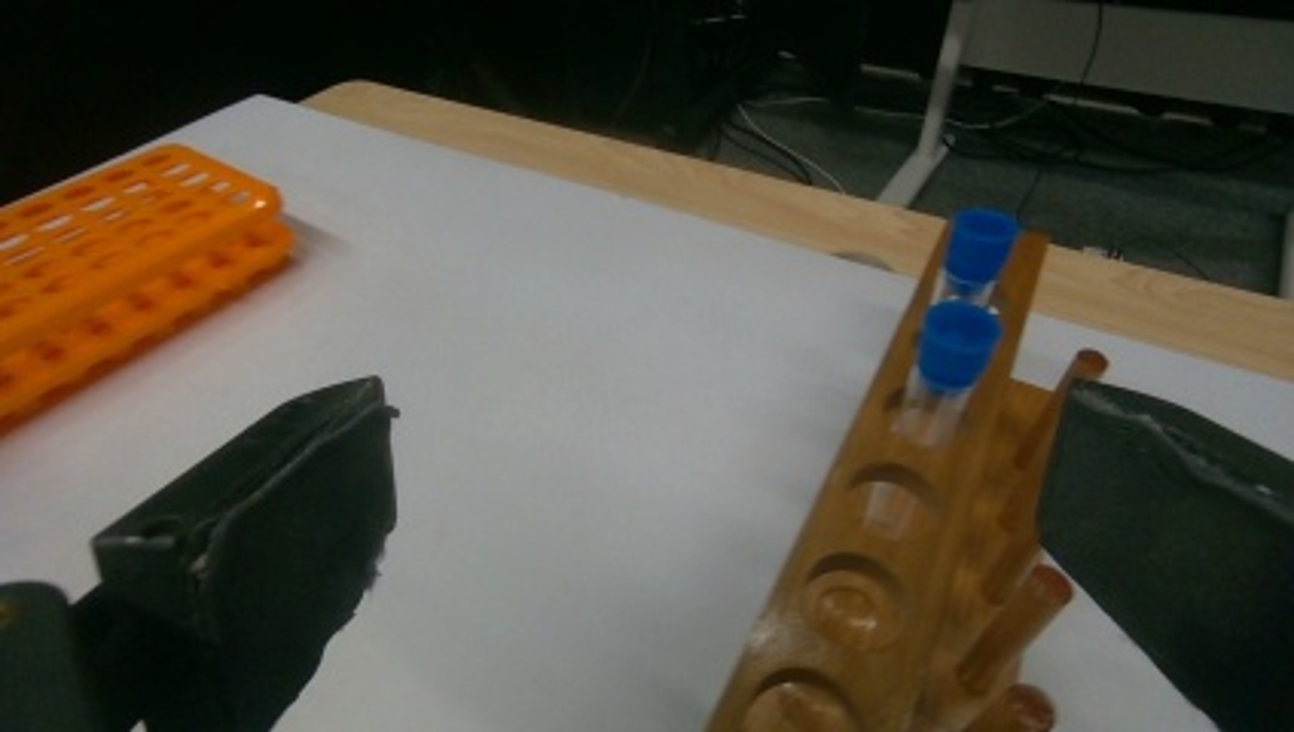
Q1. Write the position of the blue-capped tube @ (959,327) relative to the camera as x, y, z, in m, using the axes x forward, y left, z up.
A1. [0.148, -0.070, 0.008]

